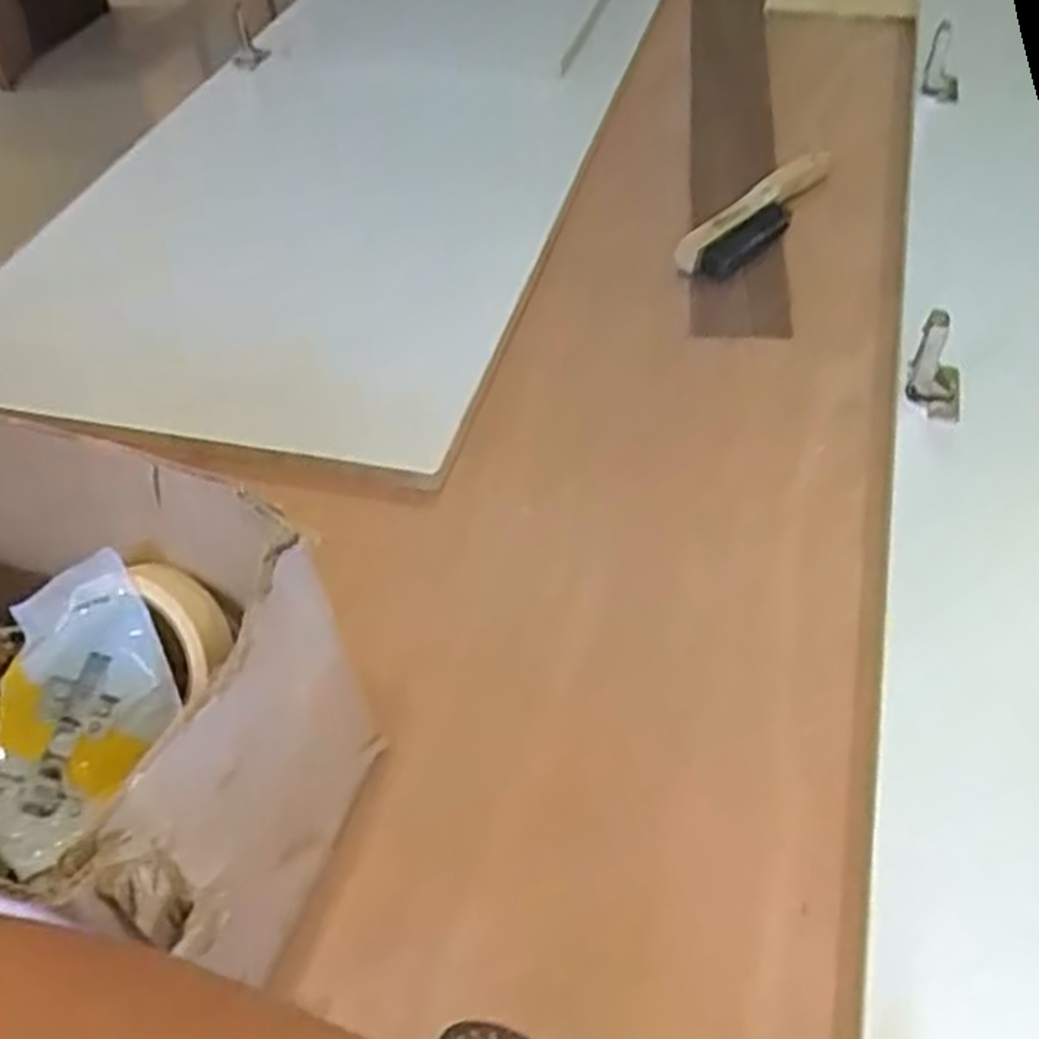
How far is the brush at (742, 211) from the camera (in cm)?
93.8
